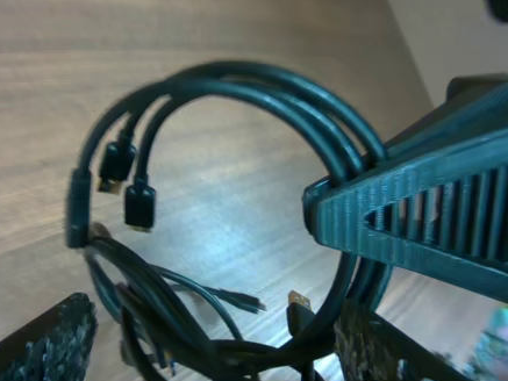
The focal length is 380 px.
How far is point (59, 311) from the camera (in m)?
0.079
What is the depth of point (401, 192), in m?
0.109
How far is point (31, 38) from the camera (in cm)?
31.7
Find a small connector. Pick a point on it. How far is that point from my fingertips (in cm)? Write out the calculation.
Where the fingertips would meet: at (216, 314), depth: about 9.5 cm
Small connector: at (120, 152), depth: about 17.1 cm
Ahead = object depth - fingertip depth = 17.1 - 9.5 = 7.6 cm
Right of the fingertips: about -4.5 cm
Down from the fingertips: about -4.7 cm
Total distance = sqrt(ahead^2 + right^2 + down^2) = sqrt(7.6^2 + (-4.5)^2 + (-4.7)^2) = 10.0 cm
